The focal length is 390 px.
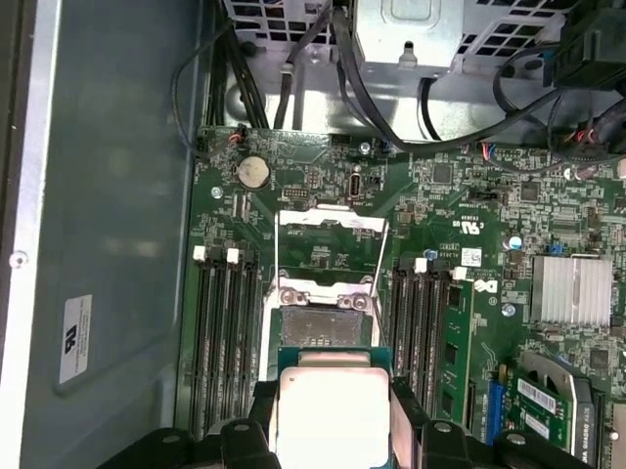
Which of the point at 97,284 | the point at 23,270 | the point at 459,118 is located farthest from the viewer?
the point at 459,118

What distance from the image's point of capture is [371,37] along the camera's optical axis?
0.569 feet

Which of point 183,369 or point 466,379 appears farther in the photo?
point 183,369

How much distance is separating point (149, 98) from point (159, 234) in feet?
0.233

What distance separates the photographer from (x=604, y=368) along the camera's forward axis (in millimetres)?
249

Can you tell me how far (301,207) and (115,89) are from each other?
0.423 feet

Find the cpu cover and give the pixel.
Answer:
[334, 216]

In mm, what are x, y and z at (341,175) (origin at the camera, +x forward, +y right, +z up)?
(254, 20, 41)

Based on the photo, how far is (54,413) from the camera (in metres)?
0.133

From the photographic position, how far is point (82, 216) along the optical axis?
140 millimetres

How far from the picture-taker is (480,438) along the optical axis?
0.815 feet

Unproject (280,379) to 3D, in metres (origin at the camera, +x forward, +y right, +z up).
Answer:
(0.147, -0.012, -0.054)

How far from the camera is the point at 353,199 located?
25.4 cm

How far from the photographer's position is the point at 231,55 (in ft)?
0.864

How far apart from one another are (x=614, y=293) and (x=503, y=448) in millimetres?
210

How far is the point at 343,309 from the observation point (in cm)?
24.7

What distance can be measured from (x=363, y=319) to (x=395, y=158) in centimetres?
10.6

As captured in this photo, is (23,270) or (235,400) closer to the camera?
(23,270)
